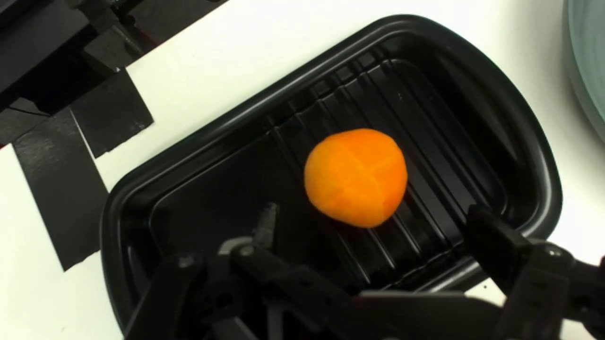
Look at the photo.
| the orange plush toy grip opening | 5.6 cm |
| farther one between the orange plush toy and the black rectangular tray | the black rectangular tray |
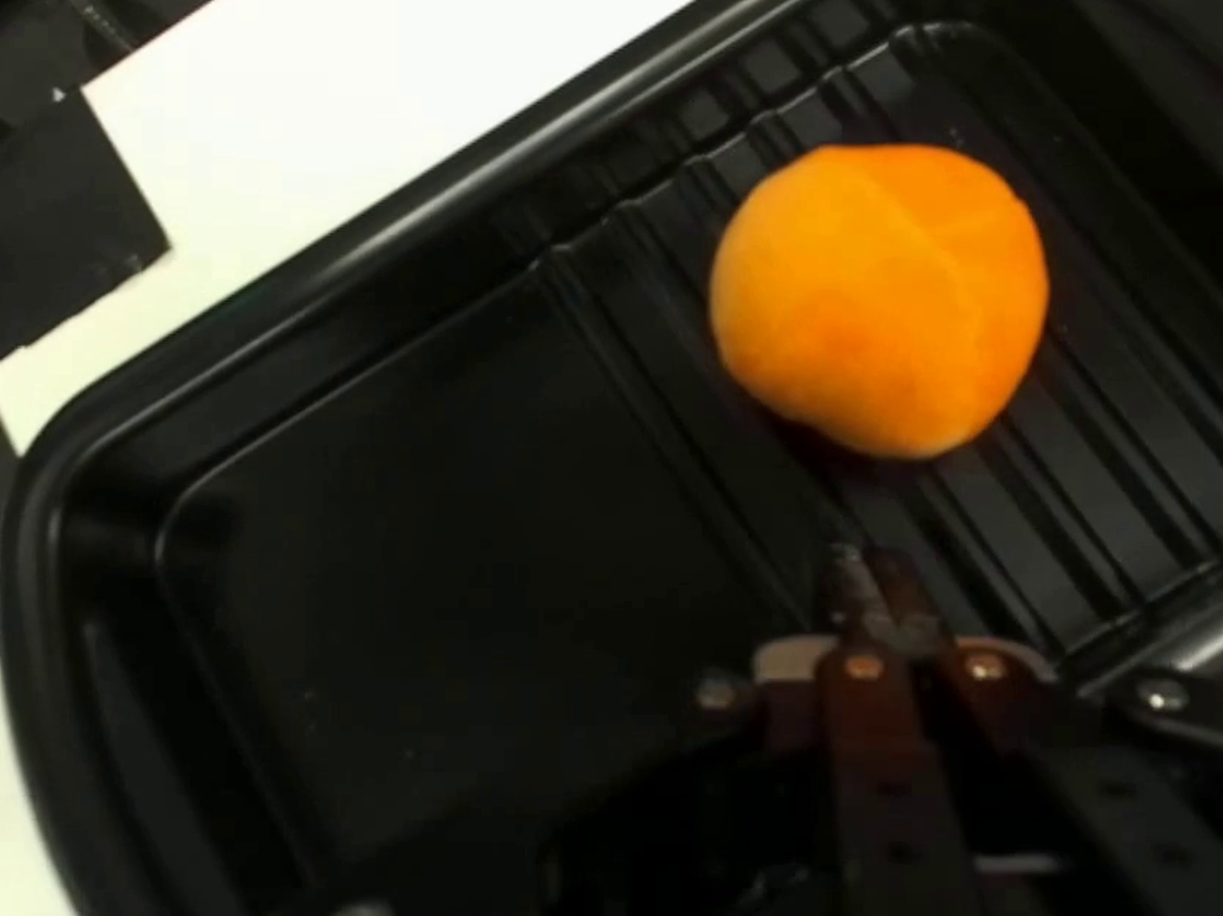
| the plush toy grip opening | 5.7 cm |
| farther one between the plush toy and the black rectangular tray | the black rectangular tray |
